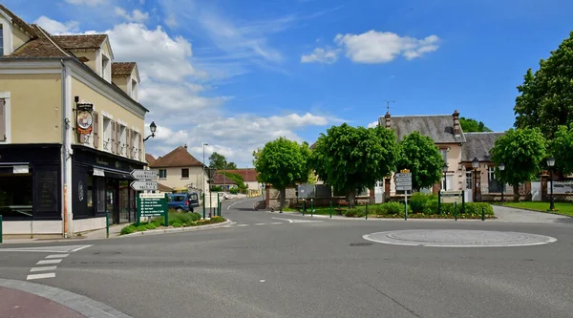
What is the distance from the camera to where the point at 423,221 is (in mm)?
29188

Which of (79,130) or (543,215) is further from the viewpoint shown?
(543,215)

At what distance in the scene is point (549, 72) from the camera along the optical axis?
54344 millimetres

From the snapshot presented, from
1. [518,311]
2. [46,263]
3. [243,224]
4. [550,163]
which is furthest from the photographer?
[550,163]

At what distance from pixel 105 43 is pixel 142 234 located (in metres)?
10.7

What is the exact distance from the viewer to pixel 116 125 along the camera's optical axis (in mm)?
27438

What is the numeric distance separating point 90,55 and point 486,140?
172ft

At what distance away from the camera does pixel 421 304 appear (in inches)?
304

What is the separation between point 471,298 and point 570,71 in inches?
2047

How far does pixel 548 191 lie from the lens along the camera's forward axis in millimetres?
50125

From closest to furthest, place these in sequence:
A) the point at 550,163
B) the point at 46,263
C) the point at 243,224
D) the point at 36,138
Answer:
the point at 46,263 → the point at 36,138 → the point at 243,224 → the point at 550,163

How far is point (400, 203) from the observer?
112 feet

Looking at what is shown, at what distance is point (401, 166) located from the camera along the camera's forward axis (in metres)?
51.6

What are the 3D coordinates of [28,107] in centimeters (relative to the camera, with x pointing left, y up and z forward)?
(1094, 218, 2173)

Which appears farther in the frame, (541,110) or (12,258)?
(541,110)

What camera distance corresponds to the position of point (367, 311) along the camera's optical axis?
7.37 meters

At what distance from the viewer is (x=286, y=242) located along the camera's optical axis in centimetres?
1692

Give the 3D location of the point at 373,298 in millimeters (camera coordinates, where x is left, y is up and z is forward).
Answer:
(-1395, -2226, 8195)

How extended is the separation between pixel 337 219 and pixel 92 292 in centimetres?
2467

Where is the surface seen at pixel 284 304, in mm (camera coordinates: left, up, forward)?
(37, -2225, 7871)

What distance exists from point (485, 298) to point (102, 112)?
21.8 meters

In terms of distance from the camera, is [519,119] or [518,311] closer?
[518,311]

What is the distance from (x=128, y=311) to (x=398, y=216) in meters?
26.4
